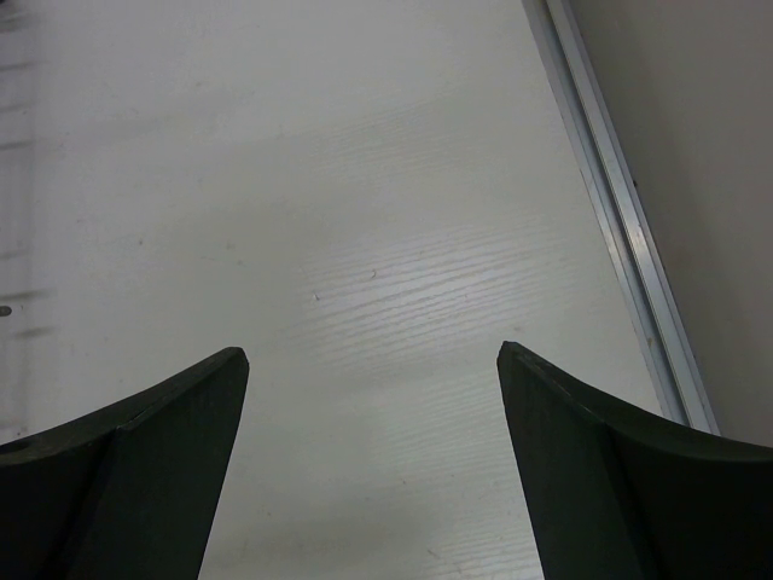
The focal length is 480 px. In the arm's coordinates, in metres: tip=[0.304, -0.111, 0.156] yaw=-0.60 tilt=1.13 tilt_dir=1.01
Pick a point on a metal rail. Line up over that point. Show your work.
Metal rail: at (616, 206)
Where the gripper would land: (400, 383)
Offset right in the image: about 0.142 m
Offset up in the image: about 0.113 m
Image right, in the arm's axes = (cos(yaw), sin(yaw)) = (cos(-0.60), sin(-0.60)) = (0.825, -0.565)
Image up, in the arm's axes = (-sin(yaw), cos(yaw)) = (0.565, 0.825)
Move = offset right * image right + offset up * image up = 0.142 * (0.825, -0.565) + 0.113 * (0.565, 0.825) = (0.181, 0.013) m
Target = tip + move = (0.304, -0.111) + (0.181, 0.013) = (0.485, -0.098) m
Length of the move = sqrt(0.181^2 + 0.013^2) = 0.181 m
Lined up to begin with (within 0.02 m)? 0.181 >= 0.02, so no
